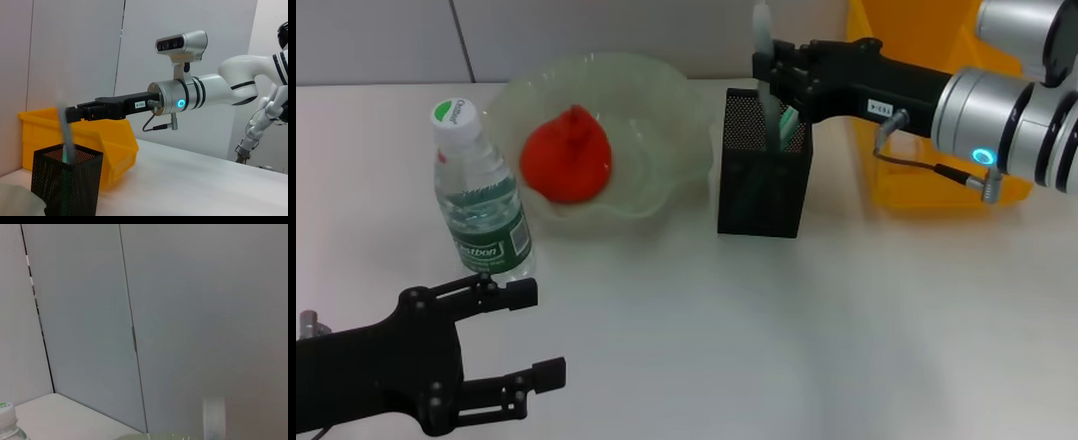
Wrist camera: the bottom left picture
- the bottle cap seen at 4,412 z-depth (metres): 0.29
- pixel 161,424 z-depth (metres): 0.49
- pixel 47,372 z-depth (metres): 0.81
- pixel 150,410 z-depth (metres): 0.51
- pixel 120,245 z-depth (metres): 0.47
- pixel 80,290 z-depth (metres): 0.60
